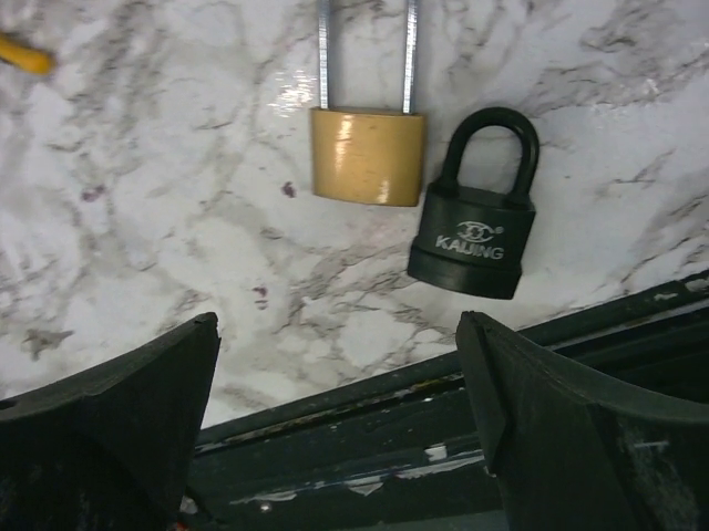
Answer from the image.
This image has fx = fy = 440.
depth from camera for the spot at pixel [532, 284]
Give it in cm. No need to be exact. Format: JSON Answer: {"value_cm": 24}
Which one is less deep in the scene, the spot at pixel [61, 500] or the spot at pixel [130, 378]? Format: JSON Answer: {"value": "spot at pixel [61, 500]"}
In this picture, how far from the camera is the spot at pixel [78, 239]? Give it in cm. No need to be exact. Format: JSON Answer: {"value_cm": 32}
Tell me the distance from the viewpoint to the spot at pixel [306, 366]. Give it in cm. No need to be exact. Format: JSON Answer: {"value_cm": 32}
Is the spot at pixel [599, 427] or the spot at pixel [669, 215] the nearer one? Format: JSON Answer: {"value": "spot at pixel [599, 427]"}
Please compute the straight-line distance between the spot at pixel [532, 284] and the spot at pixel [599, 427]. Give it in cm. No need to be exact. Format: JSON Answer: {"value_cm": 18}
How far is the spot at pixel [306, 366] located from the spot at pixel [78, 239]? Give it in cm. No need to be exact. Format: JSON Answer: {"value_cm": 19}
